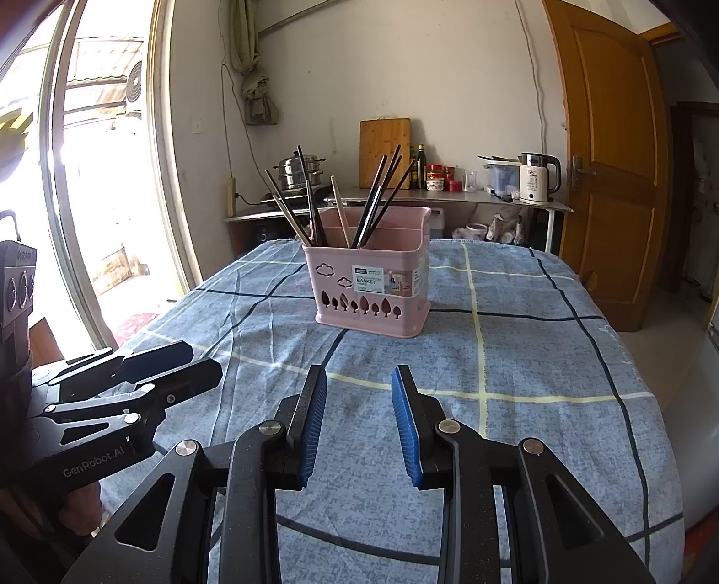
Order the point at x=387, y=267 and the point at x=191, y=94 by distance to the camera: which is closest? Answer in a sentence. I'd say the point at x=387, y=267.
Depth of the point at x=221, y=432 from the viewer? Tell me briefly. About 218 millimetres from the camera.
How far is the point at x=221, y=432 to the point at x=191, y=94? Answer in a sentence. I'd say 1651 millimetres.
Distance of the point at x=349, y=115 relative to the point at x=473, y=87? Tell me briefly. 778 millimetres or so.
Judging from the image, how far is the point at x=181, y=213 from the point at x=536, y=310? Tell me briefly. About 1531 millimetres.
Give me the depth of the point at x=536, y=310. Answer in a sentence. It's roughly 350 millimetres from the lens.
From where this photo was taken, how far away is the point at x=181, y=213? Tell me briefly. Looks like 1217 millimetres.
